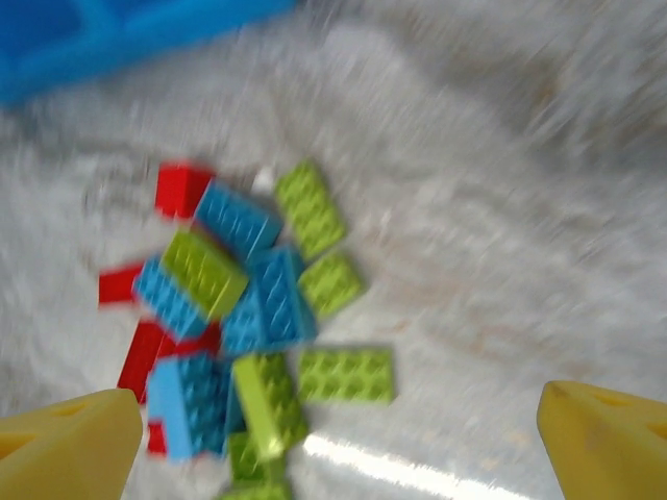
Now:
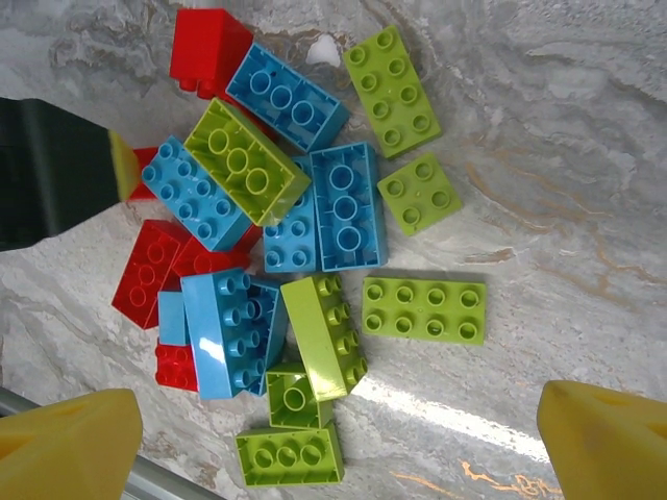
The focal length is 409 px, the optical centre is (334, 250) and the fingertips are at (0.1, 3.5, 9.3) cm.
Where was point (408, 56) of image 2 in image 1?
[318, 179]
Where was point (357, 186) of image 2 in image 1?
[286, 281]
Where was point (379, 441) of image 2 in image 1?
[325, 496]
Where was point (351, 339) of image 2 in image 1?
[291, 404]
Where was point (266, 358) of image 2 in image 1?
[225, 425]
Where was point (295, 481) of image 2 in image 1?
out of view
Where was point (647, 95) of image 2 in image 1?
[488, 191]
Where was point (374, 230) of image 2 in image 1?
[299, 313]
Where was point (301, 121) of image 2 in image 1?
[244, 235]
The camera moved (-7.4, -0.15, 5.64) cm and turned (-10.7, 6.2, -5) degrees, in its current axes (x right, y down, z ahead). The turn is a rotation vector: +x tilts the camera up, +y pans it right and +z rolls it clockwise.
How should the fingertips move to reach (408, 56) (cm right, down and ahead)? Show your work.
Match in image 1: (318, 179)
Lens distortion: small
With the camera's turn undone = (318, 179) rotated by (10.7, -6.2, 5) degrees = (281, 92)
Shift in x = 281 - 408 = -127 px
Pixels from centre = 281 - 334 = -53 px
Depth = (focal length * move right - pixels from centre * move ahead) / shift = (409 * (-7.4) - (-53) * 5.64) / (-127) = (-3026.6 - (-298.92)) / (-127) = -2727.68 / (-127) = 21.5 cm
Right of the camera = (x - centre x) * depth / focal length = (408 - 334) * 21.5 / 409 = 3.9 cm
Down from the camera = (y - centre y) * depth / focal length = (56 - 250) * 21.5 / 409 = -10.2 cm
From the fingertips = (right, down, depth) - fingertips = (3.9, -10.2, 21.5) - (0.1, 3.5, 9.3) = (3.8, -13.7, 12.2) cm
Would the fingertips close on that exact spot? no
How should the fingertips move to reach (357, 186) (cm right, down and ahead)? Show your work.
Match in image 1: (286, 281)
Lens distortion: small
With the camera's turn undone = (286, 281) rotated by (10.7, -6.2, 5) degrees = (241, 198)
Shift in x = 241 - 357 = -116 px
Pixels from centre = 241 - 334 = -93 px
Depth = (focal length * move right - pixels from centre * move ahead) / shift = (409 * (-7.4) - (-93) * 5.64) / (-116) = (-3026.6 - (-524.52)) / (-116) = -2502.08 / (-116) = 21.6 cm
Right of the camera = (x - centre x) * depth / focal length = (357 - 334) * 21.6 / 409 = 1.2 cm
Down from the camera = (y - centre y) * depth / focal length = (186 - 250) * 21.6 / 409 = -3.4 cm
From the fingertips = (right, down, depth) - fingertips = (1.2, -3.4, 21.6) - (0.1, 3.5, 9.3) = (1.1, -6.9, 12.3) cm
Would the fingertips close on that exact spot? no
